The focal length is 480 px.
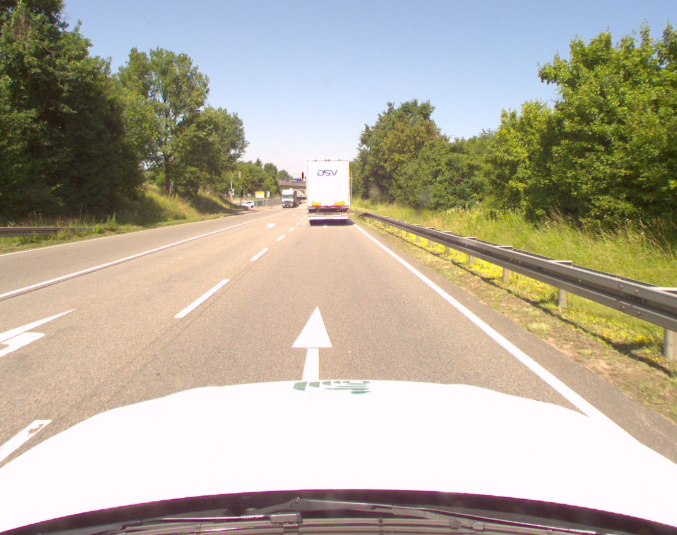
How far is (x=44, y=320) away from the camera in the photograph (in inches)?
245

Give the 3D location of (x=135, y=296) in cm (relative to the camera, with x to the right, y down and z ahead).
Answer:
(-330, 43, 775)

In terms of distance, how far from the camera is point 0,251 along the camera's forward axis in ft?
46.3

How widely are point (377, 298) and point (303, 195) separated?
831 inches

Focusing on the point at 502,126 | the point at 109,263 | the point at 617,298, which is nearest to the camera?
the point at 617,298

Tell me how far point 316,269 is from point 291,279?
4.31 ft

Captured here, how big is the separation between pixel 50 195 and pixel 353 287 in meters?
20.5

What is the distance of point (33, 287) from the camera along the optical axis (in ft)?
27.9

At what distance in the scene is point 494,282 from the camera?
855 cm

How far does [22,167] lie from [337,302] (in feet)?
63.1

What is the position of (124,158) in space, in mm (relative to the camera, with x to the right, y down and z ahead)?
(-14694, -7338, 31324)

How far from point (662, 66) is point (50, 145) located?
80.2 feet

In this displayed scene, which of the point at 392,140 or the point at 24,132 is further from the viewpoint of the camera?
the point at 392,140

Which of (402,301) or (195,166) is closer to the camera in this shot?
(402,301)

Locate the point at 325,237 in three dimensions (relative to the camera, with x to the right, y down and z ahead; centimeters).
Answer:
(-57, -126, 1950)

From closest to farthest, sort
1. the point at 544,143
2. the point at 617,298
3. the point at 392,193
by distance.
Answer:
the point at 617,298 < the point at 544,143 < the point at 392,193

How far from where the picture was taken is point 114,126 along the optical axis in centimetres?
2839

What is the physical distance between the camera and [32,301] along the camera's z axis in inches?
293

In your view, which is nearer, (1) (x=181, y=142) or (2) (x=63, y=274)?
(2) (x=63, y=274)

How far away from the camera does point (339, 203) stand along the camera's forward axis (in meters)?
27.9

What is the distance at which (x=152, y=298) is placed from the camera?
24.7 feet

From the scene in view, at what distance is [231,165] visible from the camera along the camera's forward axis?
6545 centimetres

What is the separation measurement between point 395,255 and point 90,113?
1830 centimetres
